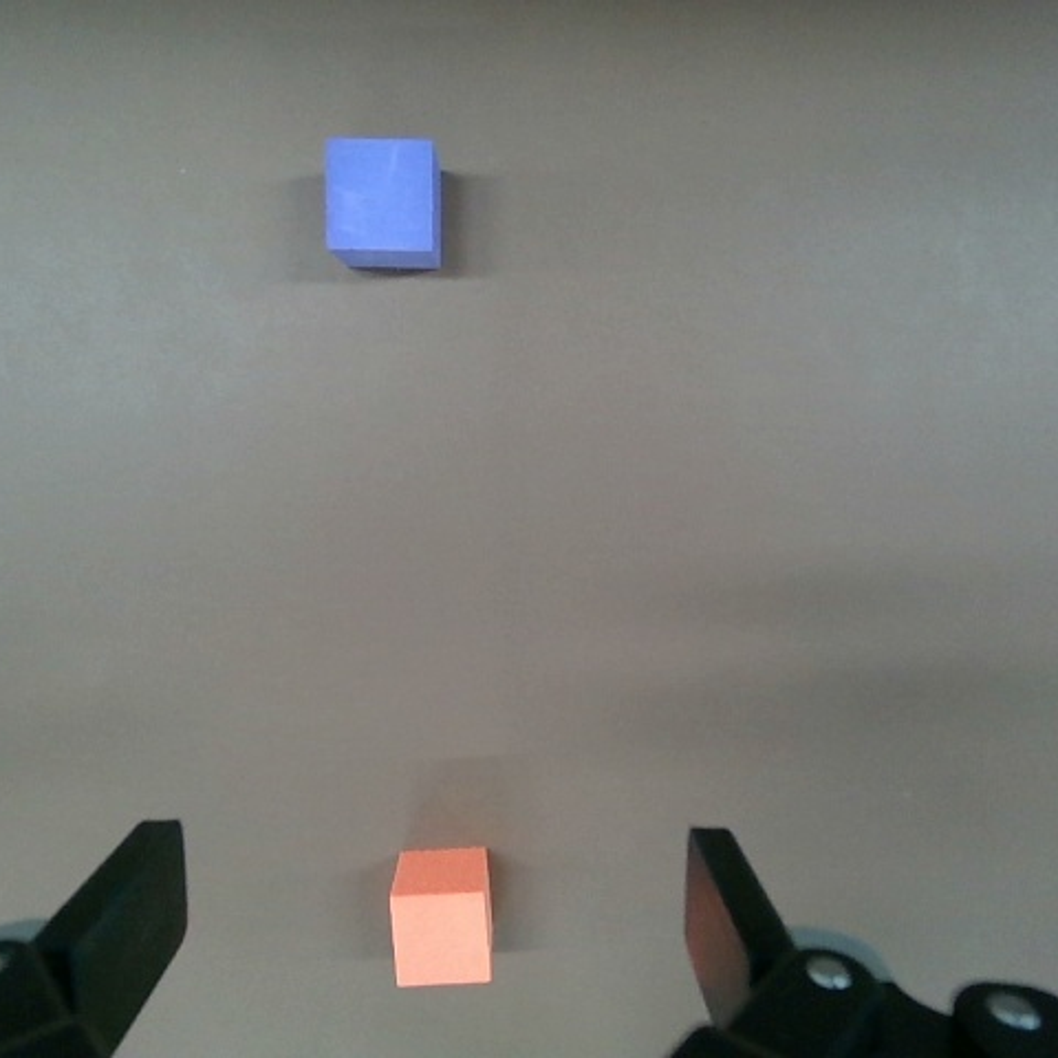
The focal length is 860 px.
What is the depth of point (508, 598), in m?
0.565
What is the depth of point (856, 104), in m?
0.519
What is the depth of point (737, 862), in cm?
13.3
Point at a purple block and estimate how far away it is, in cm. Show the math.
Pixel: (382, 201)
Opposite edges: (383, 139), (383, 270)
Span in the image = 270 − 139 = 131 px
Physical span ≈ 7.1 cm
Distance = focal length × physical span ÷ span in the image = 860 × 7.1 ÷ 131 = 46.6 cm
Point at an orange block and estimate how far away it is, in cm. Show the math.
Pixel: (439, 918)
Opposite edges: (391, 920), (492, 915)
Span in the image = √((492 − 391)² + (920 − 915)²) = 101 px
Physical span ≈ 6.4 cm
Distance = focal length × physical span ÷ span in the image = 860 × 6.4 ÷ 101 = 54.5 cm
